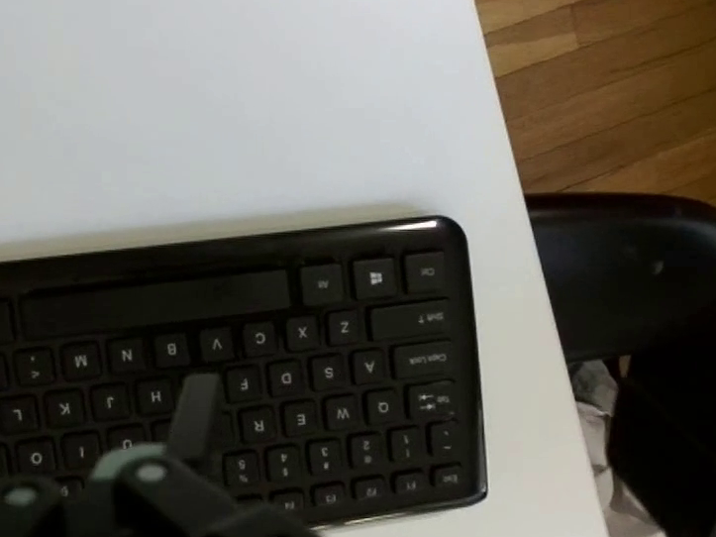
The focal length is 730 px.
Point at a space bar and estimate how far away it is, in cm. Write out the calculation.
Position in the image: (165, 303)
Edges: (22, 318), (288, 289)
Size in pixels = √((288 − 22)² + (318 − 289)²) = 268 px
True size ≈ 11.1 cm
Distance = focal length × true size ÷ size in pixels = 730 × 11.1 ÷ 268 = 30.2 cm
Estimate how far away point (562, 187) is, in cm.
112.2
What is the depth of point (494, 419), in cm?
36.0
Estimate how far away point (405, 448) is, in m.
0.330
